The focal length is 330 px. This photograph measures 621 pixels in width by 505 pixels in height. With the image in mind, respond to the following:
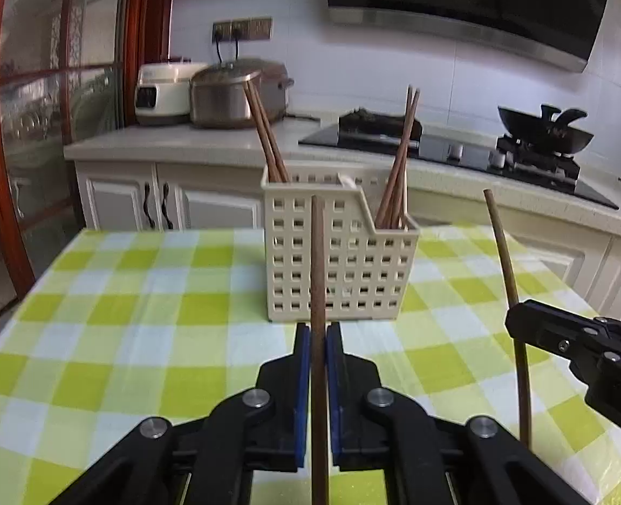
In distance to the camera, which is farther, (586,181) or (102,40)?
(102,40)

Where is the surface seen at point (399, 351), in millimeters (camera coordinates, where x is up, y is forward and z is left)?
(-97, 310, -87)

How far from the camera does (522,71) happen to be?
0.868 meters

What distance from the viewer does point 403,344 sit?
31.8 cm

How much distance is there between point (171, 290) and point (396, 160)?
29.7 centimetres

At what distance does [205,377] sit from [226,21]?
1314 millimetres

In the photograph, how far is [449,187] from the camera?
58.0 centimetres

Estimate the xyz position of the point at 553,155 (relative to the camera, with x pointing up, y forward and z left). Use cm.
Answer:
(25.9, 68.5, -64.4)

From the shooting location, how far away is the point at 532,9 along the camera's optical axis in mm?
633

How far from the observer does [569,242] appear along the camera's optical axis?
1.850 ft

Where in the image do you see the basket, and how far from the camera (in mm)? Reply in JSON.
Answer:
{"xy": [362, 275], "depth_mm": 321}

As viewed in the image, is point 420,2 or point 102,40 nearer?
point 420,2

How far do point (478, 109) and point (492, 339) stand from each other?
976 millimetres

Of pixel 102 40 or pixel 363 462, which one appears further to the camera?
pixel 102 40

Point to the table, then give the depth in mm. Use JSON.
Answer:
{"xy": [103, 328], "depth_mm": 305}

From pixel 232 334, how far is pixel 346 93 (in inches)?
40.68

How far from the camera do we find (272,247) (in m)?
0.294

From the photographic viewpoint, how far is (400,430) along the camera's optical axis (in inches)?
2.64

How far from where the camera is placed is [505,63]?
0.877 meters
